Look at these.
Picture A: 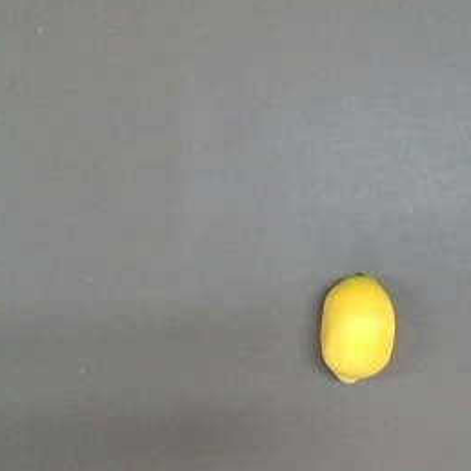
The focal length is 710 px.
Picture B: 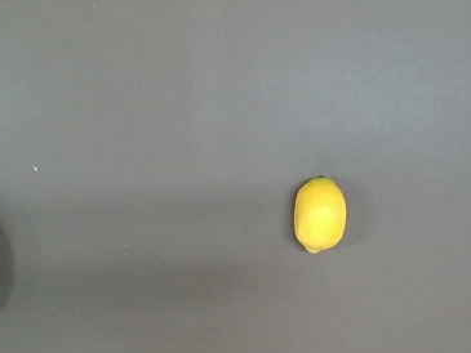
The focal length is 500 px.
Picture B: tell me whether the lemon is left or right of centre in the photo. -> Right.
